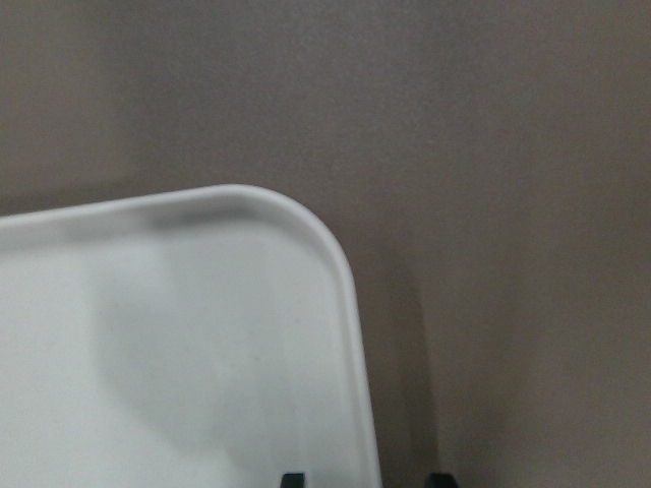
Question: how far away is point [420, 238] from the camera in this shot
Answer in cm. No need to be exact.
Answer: 14

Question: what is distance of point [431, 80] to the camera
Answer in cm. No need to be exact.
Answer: 14

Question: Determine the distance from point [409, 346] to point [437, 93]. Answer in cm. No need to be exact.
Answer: 8

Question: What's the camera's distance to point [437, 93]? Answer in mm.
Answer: 138

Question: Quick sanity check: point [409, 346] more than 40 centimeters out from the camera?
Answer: No.

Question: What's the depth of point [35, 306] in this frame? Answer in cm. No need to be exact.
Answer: 15

